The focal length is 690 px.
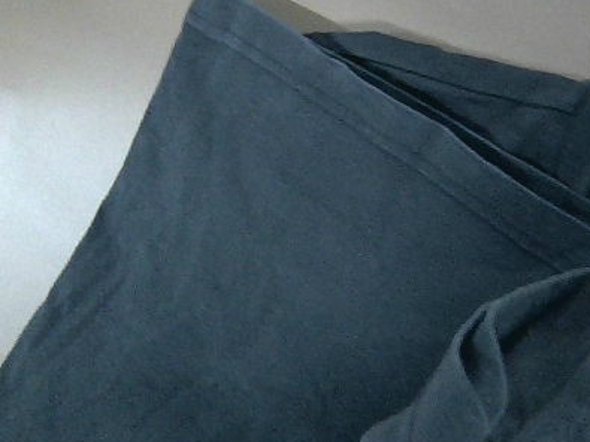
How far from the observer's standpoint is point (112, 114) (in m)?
0.361

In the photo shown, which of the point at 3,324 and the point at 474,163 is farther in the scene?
the point at 3,324

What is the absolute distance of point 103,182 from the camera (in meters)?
0.362

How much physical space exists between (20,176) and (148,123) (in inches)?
3.71

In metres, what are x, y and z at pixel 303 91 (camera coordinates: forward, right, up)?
(0.300, 0.004, 0.056)

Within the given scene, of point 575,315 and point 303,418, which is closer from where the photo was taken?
point 575,315

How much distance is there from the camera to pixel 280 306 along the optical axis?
0.991 ft

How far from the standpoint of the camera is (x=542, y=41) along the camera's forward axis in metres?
0.264

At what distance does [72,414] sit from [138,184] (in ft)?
0.390

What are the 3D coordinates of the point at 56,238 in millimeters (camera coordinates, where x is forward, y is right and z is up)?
(377, -125, -9)

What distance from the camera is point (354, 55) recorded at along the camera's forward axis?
293 mm

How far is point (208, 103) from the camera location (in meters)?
0.324

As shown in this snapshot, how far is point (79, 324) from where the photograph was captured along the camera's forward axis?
356 millimetres

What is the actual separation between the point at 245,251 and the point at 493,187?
114mm

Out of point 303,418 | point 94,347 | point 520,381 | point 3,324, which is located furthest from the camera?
point 3,324

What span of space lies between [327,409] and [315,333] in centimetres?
3.3

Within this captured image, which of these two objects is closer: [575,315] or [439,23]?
[575,315]

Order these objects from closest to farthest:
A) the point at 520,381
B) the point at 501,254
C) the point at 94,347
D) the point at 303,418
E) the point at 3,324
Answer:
the point at 520,381
the point at 501,254
the point at 303,418
the point at 94,347
the point at 3,324

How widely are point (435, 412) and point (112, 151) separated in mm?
260

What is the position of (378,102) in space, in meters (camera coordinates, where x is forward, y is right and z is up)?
(0.282, 0.034, 0.049)

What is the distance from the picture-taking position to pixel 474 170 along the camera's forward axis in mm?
262

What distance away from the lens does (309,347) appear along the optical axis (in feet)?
0.968

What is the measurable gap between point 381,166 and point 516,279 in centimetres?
7.1
